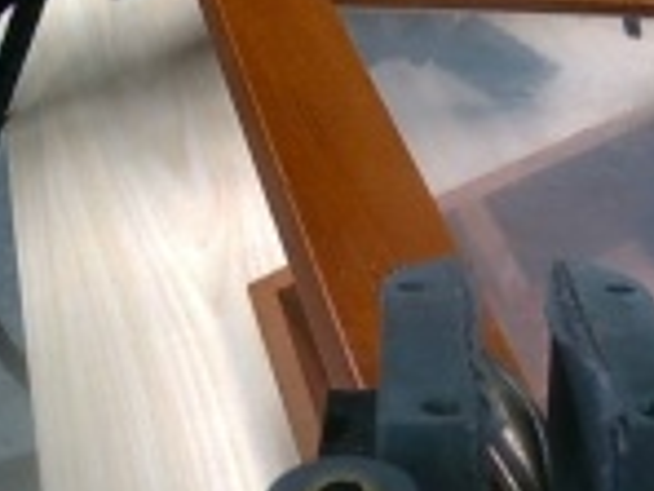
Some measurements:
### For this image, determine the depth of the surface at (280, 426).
Looks like 30.0 cm.

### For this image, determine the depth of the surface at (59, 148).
Looks like 41.9 cm.

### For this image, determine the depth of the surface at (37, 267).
Looks like 37.8 cm.

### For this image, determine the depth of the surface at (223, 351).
Looks like 32.5 cm.

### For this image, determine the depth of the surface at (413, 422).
Looks like 7.8 cm.

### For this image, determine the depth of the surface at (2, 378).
Looks like 130.7 cm.

